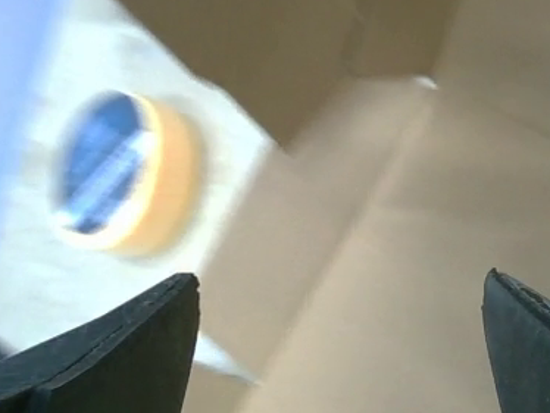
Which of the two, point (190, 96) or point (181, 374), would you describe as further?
point (190, 96)

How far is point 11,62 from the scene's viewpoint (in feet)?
1.80

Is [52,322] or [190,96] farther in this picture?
[52,322]

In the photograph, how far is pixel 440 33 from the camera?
270 mm

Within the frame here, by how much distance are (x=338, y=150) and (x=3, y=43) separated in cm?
38.7

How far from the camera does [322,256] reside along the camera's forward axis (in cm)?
30.1

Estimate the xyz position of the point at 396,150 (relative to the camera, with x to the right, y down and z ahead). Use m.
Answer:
(0.061, -0.028, 0.285)

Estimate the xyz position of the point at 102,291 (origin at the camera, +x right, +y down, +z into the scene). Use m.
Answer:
(-0.122, 0.061, 0.428)

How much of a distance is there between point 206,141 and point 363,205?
13.6 centimetres

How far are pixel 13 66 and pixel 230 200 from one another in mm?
309

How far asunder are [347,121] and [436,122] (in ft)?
0.14

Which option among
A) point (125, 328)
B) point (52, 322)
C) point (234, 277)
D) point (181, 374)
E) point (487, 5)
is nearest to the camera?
point (125, 328)

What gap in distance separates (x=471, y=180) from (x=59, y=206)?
0.927ft

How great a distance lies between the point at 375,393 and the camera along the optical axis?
266 mm

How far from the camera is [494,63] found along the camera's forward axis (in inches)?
10.23

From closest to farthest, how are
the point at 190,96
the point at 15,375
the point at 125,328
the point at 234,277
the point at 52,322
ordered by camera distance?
the point at 15,375
the point at 125,328
the point at 234,277
the point at 190,96
the point at 52,322

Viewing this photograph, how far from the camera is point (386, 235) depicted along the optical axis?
28.0 centimetres

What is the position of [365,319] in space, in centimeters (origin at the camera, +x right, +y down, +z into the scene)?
(4.4, 5.5, 27.8)

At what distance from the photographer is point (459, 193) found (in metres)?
0.26

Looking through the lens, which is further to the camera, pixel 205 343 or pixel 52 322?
pixel 52 322

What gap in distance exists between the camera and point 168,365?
0.416 feet

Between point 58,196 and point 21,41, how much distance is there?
0.689ft

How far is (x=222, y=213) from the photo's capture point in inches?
14.16
